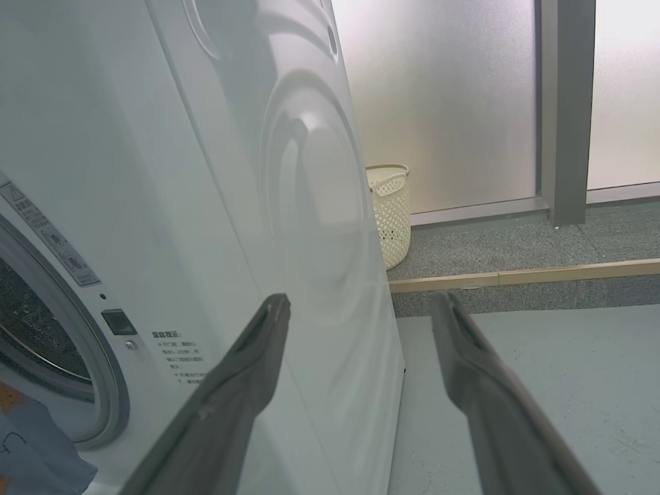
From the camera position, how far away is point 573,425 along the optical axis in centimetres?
58.1

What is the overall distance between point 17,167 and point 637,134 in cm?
130.8

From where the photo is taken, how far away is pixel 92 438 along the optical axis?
38.6 centimetres

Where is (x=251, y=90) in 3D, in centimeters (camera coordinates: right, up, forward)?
(-6.2, 12.4, 28.8)

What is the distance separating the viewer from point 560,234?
3.122 feet

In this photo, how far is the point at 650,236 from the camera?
0.825 meters

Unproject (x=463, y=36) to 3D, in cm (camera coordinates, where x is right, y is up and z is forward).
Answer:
(36.3, 57.7, 94.7)

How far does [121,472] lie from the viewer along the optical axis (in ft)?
1.323

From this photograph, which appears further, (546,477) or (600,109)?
(600,109)

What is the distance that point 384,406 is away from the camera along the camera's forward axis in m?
0.598

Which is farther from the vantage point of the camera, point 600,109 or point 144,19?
point 600,109

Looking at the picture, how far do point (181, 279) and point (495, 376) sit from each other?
0.192m

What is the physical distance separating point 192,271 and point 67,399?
39.1 cm

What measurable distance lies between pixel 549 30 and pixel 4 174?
1083 mm

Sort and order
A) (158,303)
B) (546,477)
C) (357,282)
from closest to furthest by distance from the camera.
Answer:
(546,477) → (158,303) → (357,282)

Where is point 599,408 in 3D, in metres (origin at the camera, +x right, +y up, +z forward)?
(0.486, -0.292, 0.596)

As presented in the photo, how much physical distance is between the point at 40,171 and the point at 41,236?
0.074 m

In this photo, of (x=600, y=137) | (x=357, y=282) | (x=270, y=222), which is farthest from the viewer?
(x=600, y=137)

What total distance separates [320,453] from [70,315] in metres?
0.249

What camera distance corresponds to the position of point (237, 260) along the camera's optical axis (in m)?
0.257

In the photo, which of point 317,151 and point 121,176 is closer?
point 121,176

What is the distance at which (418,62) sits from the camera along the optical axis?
100.9 cm

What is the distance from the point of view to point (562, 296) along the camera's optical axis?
2.758 feet
